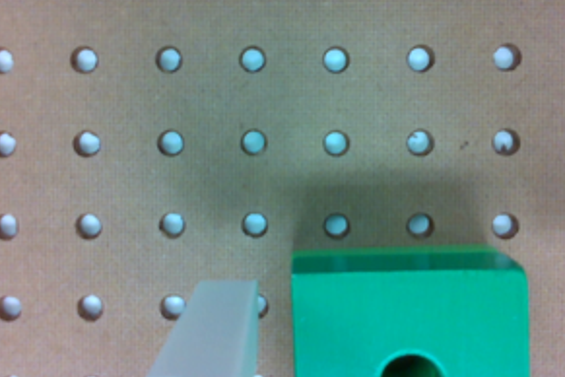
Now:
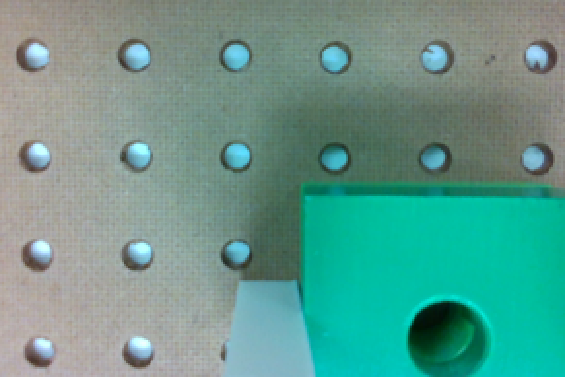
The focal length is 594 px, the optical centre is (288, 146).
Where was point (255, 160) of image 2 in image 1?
[270, 227]
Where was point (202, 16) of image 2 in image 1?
[226, 110]
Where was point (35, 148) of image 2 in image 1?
[88, 219]
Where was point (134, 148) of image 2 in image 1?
[170, 218]
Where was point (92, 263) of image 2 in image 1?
[135, 314]
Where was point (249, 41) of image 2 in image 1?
[264, 130]
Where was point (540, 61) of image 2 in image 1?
[506, 145]
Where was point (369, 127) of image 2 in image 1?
[365, 200]
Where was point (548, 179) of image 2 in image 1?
[514, 243]
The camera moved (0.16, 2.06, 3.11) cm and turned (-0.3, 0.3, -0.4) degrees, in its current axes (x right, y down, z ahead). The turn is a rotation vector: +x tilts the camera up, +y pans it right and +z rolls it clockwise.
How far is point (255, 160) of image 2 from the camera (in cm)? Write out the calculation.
Same point in image 1: (270, 227)
Lens distortion: small
Without the rotation = (270, 227) rotated by (0.3, -0.3, 0.4) degrees = (266, 224)
Disparity in y = 224 − 160 = 64 px
Pixels from centre = 224 − 146 = 78 px
Depth = (focal length × move down − pixels from centre × move ahead) / disparity = (594 × 2.06 − 78 × 3.11) / 64 = (1223.64 − 242.58) / 64 = 981.06 / 64 = 15.3 cm
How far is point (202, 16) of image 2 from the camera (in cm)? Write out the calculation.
Same point in image 1: (226, 110)
Lens distortion: small
Without the rotation = (226, 110) rotated by (0.3, -0.3, 0.4) degrees = (223, 106)
Disparity in y = 106 − 16 = 90 px
Pixels from centre = 106 − 146 = -40 px
Depth = (focal length × move down − pixels from centre × move ahead) / disparity = (594 × 2.06 − (-40) × 3.11) / 90 = (1223.64 − (-124.4)) / 90 = 1348.04 / 90 = 15.0 cm
